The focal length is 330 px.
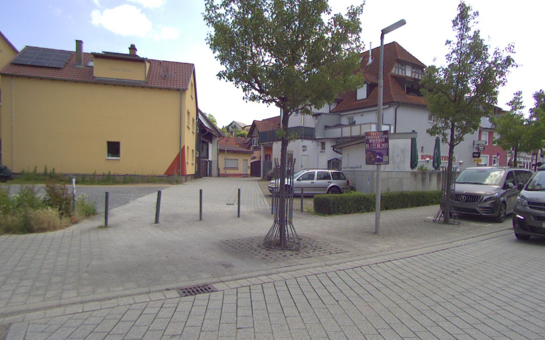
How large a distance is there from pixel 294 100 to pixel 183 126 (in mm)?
18897

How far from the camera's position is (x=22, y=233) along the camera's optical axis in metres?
7.20

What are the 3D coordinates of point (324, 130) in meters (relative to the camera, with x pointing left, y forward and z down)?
(-5.06, 32.64, -3.74)

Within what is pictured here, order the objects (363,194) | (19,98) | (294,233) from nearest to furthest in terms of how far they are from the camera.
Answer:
1. (294,233)
2. (363,194)
3. (19,98)

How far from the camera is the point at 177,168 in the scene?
2412cm

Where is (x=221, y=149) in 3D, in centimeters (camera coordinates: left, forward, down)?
(687, 4362, -261)

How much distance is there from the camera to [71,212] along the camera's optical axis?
9.22 meters

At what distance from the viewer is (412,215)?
12.0 m

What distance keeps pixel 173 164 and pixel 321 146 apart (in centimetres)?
1519

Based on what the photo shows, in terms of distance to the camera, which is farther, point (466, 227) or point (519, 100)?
point (519, 100)

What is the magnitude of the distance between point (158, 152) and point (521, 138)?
21.4 metres

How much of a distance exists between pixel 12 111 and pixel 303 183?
19.5 meters

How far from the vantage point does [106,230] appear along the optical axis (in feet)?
25.7

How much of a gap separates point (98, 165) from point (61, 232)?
1687 centimetres

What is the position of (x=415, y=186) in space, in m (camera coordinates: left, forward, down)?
(-7.50, 17.54, 0.86)

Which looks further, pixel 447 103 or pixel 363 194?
pixel 363 194

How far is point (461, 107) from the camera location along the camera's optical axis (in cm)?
1067

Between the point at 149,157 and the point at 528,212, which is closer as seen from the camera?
the point at 528,212

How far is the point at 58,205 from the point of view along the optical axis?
870 centimetres

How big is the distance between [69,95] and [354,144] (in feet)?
62.4

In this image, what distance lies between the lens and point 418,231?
8.98 m

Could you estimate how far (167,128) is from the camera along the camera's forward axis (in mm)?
23978

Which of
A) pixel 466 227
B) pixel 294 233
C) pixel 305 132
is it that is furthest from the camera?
pixel 305 132
